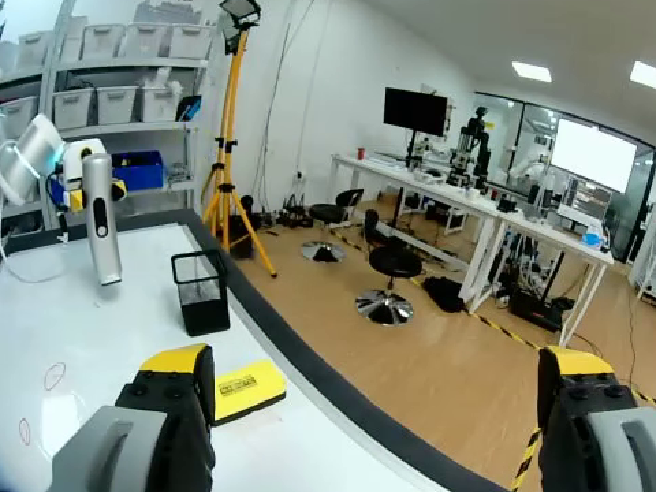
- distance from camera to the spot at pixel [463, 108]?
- I'd estimate 460.4 cm.
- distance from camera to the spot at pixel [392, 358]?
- I'd estimate 139.8 cm.
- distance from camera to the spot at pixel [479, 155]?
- I'd estimate 338.1 cm.
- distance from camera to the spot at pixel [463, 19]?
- I'd estimate 233.0 cm.
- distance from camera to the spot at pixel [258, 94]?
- I'd estimate 233.1 cm.
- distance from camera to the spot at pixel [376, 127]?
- I'd estimate 346.4 cm.
